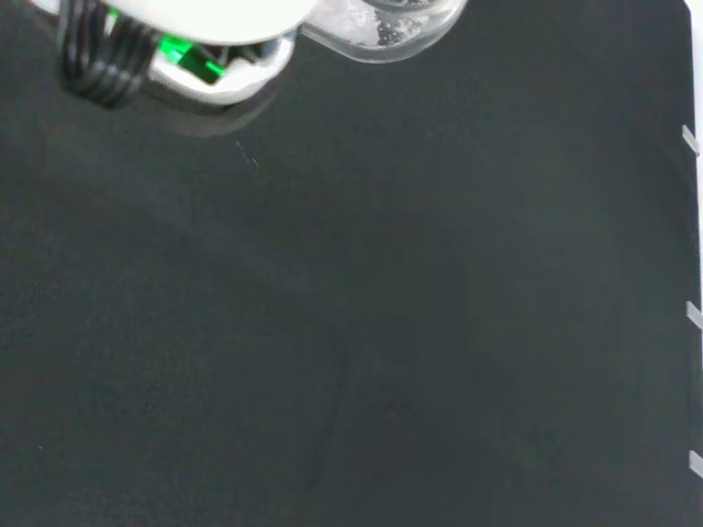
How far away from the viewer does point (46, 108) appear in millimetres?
300

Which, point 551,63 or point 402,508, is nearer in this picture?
point 402,508

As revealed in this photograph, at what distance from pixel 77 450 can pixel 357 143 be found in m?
0.251

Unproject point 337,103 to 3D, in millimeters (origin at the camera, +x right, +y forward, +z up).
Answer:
(-11, 432, 104)

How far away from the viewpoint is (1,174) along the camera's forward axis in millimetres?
281

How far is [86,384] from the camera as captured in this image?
28.6 cm

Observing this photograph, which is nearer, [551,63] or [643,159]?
[551,63]

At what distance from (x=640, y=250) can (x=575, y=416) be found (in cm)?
24.0

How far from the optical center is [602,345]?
0.607 meters

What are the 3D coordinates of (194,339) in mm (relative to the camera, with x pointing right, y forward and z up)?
(-77, 325, -37)

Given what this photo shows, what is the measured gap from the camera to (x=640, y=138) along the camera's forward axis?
0.771m

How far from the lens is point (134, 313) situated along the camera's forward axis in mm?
308

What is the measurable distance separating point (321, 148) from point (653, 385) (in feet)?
1.444

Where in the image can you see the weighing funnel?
[385,26]

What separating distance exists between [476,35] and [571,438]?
1.119ft

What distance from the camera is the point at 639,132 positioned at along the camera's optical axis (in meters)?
0.773

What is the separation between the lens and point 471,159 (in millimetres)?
526

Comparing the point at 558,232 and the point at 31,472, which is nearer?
the point at 31,472
